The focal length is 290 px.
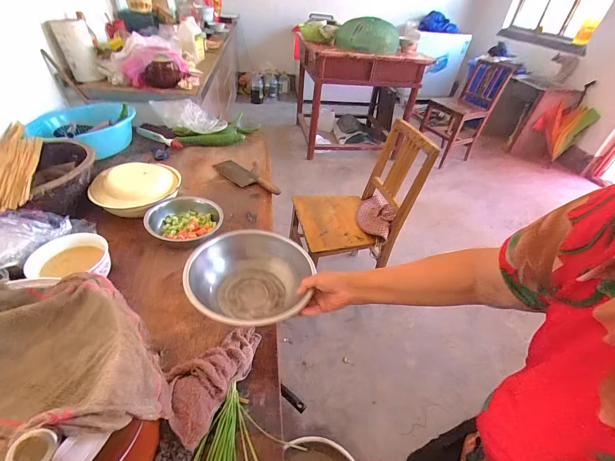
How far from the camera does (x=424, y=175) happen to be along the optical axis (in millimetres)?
1081

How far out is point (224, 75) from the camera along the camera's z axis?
7.924 ft

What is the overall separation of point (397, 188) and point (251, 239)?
844mm

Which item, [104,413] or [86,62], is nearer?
[104,413]

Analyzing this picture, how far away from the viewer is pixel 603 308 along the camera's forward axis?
0.637 feet

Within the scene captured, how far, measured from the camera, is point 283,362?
120.2 cm

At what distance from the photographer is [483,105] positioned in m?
2.276

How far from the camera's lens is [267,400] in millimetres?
549

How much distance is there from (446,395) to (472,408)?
92 millimetres

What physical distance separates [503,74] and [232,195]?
2369 millimetres

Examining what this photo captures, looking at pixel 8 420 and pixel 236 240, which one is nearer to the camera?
pixel 8 420

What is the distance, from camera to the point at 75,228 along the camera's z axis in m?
0.793

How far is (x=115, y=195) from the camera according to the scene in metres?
0.839

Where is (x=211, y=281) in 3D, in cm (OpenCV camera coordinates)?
(-17.7, 9.5, 54.3)

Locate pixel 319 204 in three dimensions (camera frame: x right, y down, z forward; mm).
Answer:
(59, -127, 1409)

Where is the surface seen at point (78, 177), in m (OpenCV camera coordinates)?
(-0.640, -0.148, 0.818)

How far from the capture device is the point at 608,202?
0.711 ft

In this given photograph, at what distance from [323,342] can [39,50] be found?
66.75 inches

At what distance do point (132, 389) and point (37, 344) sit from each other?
5.38 inches

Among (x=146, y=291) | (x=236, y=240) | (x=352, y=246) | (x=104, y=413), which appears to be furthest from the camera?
(x=352, y=246)

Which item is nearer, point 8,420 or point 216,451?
point 8,420

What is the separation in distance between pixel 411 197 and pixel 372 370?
2.355ft

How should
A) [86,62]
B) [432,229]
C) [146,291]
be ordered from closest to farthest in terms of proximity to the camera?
[146,291]
[86,62]
[432,229]
